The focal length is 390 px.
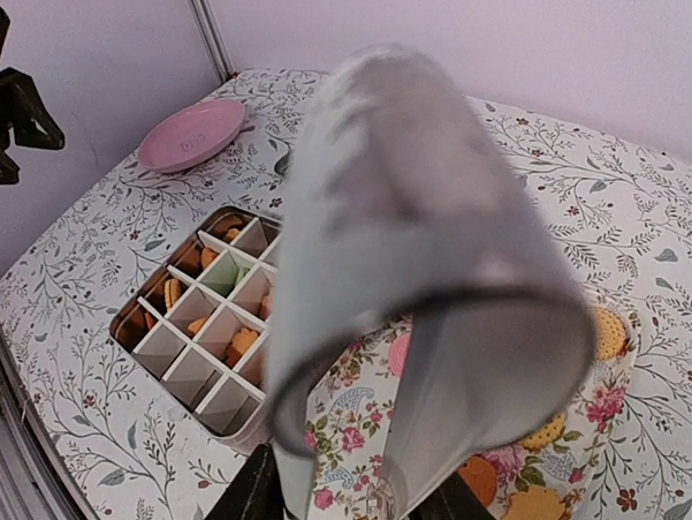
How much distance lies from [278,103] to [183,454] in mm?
565

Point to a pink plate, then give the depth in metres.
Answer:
(191, 136), 0.619 metres

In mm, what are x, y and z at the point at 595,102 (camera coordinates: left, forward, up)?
(-350, 442, 219)

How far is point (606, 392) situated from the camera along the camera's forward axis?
0.821ft

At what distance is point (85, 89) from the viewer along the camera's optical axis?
57.4cm

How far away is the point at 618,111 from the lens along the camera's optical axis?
429 millimetres

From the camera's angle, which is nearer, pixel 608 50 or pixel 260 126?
pixel 608 50

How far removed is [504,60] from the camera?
48.3cm

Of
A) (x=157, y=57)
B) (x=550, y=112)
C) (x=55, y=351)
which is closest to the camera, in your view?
(x=55, y=351)

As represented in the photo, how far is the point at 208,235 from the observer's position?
14.50 inches

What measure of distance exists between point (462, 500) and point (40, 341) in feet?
1.738

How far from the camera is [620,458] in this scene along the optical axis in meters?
0.218

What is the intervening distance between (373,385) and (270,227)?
0.179 metres

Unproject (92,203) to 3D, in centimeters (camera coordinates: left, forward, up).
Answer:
(43.0, 56.7, 9.5)

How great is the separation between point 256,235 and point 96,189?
1.406 feet

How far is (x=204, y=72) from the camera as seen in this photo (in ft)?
2.599

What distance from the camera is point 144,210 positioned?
0.515 meters

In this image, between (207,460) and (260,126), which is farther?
(260,126)
